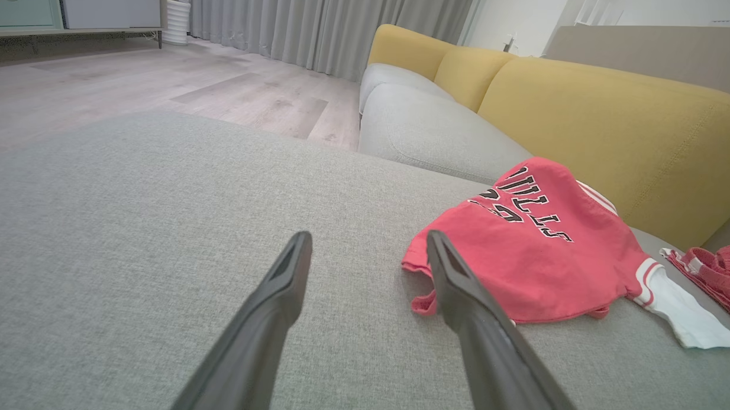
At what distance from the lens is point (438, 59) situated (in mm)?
2585

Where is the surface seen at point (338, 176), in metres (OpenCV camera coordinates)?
(-0.032, -0.035, 0.355)

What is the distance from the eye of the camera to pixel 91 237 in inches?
7.69

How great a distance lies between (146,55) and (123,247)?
260.9 cm

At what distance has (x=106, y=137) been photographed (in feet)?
1.05

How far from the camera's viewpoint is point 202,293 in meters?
0.18

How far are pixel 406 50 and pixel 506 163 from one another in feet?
7.39

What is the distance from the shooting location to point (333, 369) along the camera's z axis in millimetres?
166

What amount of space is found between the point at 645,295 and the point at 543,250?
5.17 inches

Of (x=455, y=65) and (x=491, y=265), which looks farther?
(x=455, y=65)

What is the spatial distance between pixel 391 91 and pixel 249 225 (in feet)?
3.99

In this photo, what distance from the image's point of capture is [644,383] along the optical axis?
20.8cm

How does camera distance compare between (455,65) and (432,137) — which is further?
(455,65)

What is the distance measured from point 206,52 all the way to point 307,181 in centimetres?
313.9

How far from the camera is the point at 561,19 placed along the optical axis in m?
1.58

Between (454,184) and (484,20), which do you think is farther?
(484,20)

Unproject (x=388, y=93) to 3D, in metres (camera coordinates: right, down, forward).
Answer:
(0.105, -0.497, 1.297)

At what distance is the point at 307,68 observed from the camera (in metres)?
3.45

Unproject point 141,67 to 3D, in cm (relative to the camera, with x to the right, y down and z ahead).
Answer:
(-141.1, -87.6, 181.2)

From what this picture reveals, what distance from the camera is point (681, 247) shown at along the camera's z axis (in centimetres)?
69.5

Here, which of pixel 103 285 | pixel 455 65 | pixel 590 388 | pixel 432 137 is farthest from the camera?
pixel 455 65

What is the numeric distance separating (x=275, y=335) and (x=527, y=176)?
433 millimetres

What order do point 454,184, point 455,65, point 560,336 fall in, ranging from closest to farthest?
point 560,336 < point 454,184 < point 455,65
